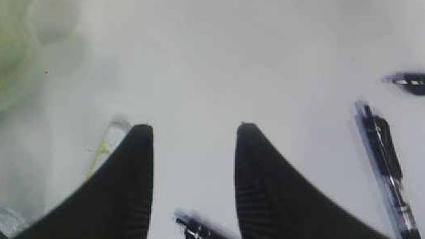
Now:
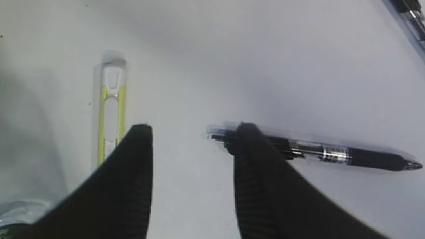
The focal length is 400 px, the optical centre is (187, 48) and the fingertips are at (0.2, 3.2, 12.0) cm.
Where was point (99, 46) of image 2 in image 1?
[117, 106]
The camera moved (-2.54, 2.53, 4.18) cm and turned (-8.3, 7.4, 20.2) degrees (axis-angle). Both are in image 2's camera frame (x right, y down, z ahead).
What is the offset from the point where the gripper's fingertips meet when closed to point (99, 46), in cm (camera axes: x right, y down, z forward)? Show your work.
In image 1: (117, 106)
Lens distortion: small
Without the rotation = (117, 106) rotated by (8.3, -7.4, -20.2) degrees = (80, 79)
Parallax in y = 79 - 46 = 33 px
Pixels from centre = 79 - 48 = 31 px
Depth = (focal length * move down - pixels from centre * move ahead) / parallax = (400 * 2.53 - 31 * 4.18) / 33 = (1012 - 129.58) / 33 = 882.42 / 33 = 26.7 cm
Right of the camera = (x - centre x) * depth / focal length = (99 - 187) * 26.7 / 400 = -5.9 cm
Down from the camera = (y - centre y) * depth / focal length = (46 - 48) * 26.7 / 400 = -0.1 cm
From the fingertips = (right, down, depth) - fingertips = (-5.9, -0.1, 26.7) - (0.2, 3.2, 12.0) = (-6.1, -3.3, 14.7) cm
Would closing now pinch that exact spot? no
